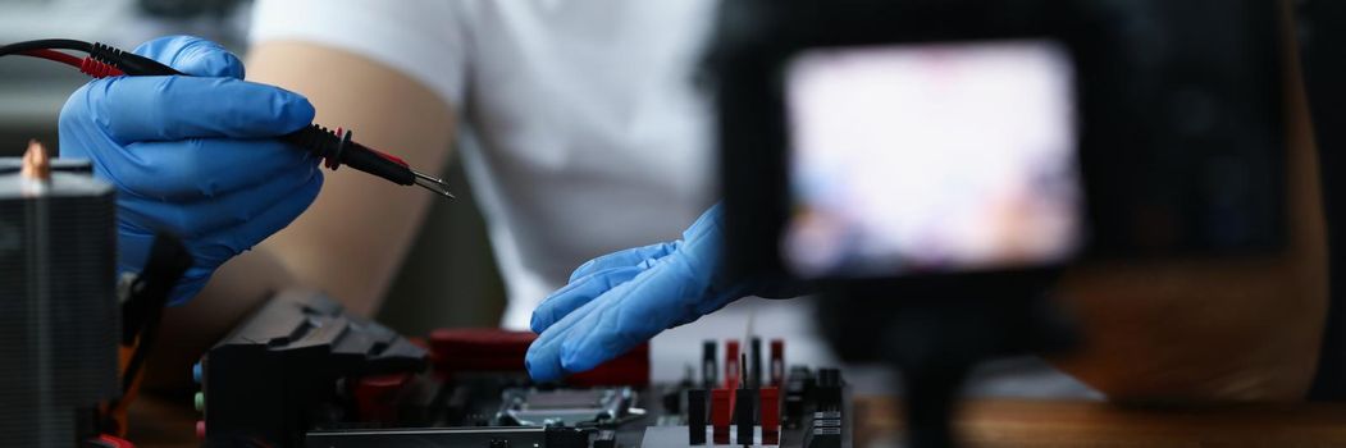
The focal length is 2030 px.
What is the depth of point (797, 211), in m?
0.52
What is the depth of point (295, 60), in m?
1.09
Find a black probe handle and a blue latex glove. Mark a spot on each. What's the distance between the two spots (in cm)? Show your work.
Black probe handle: pixel (299, 138), depth ~ 74.3 cm
Blue latex glove: pixel (192, 155), depth ~ 75.1 cm
Difference across the image ~ 4.1 cm
Depth difference = 75.1 - 74.3 = 0.8 cm
Straight-line distance = sqrt(difference across the image**2 + depth difference**2) = sqrt(4.1**2 + 0.8**2) = 4.2 cm
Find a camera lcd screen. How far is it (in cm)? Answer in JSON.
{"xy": [931, 158], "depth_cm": 52.9}
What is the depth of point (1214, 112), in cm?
52.0
